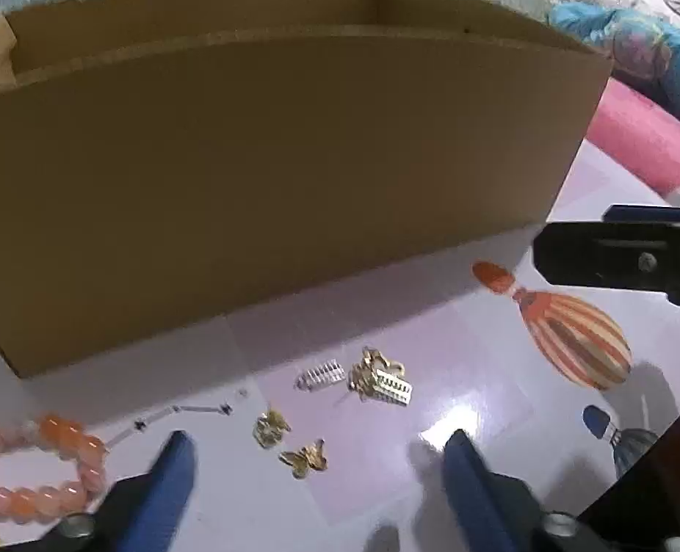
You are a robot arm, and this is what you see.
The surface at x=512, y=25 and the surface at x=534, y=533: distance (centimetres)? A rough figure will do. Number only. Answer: 27
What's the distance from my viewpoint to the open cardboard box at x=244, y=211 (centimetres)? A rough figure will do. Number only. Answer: 15
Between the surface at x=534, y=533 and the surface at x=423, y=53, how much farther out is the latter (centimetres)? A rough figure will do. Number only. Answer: 7
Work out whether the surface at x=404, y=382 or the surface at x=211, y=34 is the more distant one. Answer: surface at x=211, y=34
